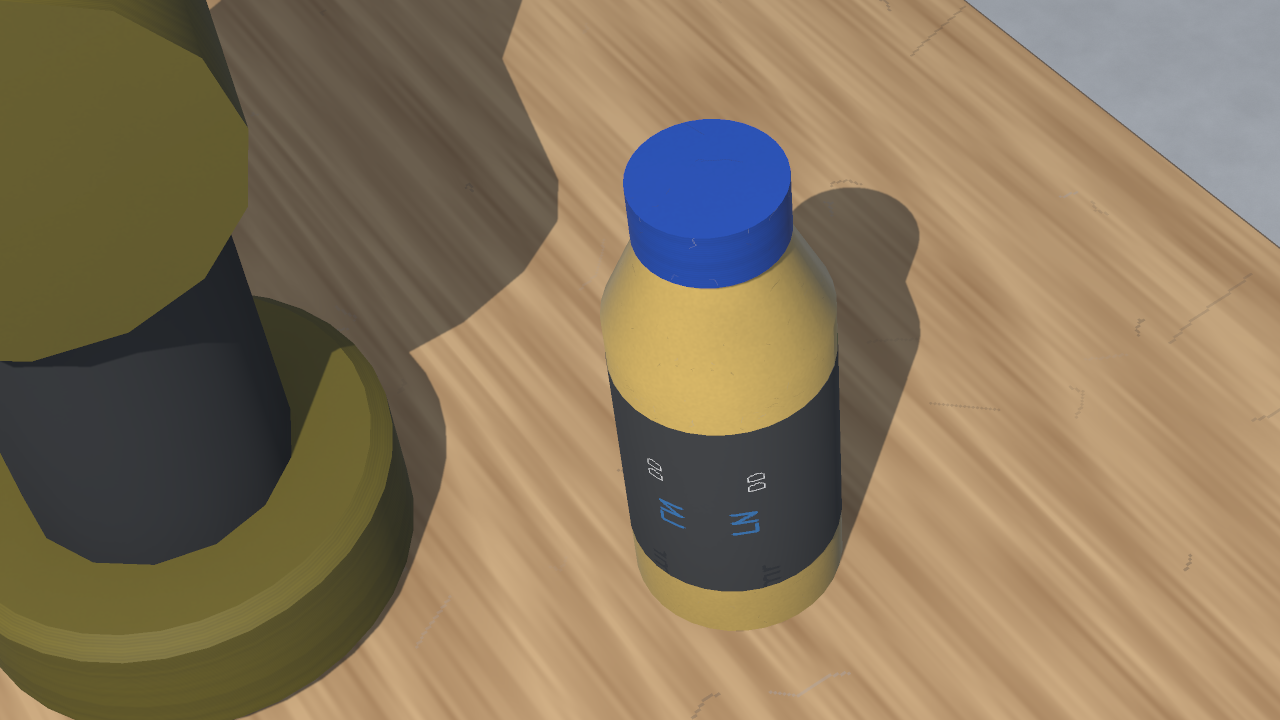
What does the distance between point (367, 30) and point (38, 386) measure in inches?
8.75

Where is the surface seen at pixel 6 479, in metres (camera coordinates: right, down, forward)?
(-0.134, 0.025, 0.449)

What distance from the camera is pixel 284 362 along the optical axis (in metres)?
0.464

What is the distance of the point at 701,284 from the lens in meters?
0.379

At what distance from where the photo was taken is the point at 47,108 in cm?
32.6

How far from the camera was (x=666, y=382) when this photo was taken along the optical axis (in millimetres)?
392

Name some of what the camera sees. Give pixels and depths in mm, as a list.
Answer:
- bottle [724,380]: 389 mm

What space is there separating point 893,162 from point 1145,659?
0.154 metres

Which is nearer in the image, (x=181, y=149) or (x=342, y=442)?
(x=181, y=149)

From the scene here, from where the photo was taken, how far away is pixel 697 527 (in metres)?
0.423

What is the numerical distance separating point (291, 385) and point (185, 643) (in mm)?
65

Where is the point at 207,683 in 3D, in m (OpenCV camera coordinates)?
(-0.088, 0.066, 0.431)

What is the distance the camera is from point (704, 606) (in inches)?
17.54

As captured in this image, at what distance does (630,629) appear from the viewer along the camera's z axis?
453 mm

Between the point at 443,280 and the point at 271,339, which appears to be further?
the point at 443,280

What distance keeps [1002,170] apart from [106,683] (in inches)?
9.83

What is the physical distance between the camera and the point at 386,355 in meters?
0.509

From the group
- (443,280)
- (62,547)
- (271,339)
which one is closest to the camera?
(62,547)
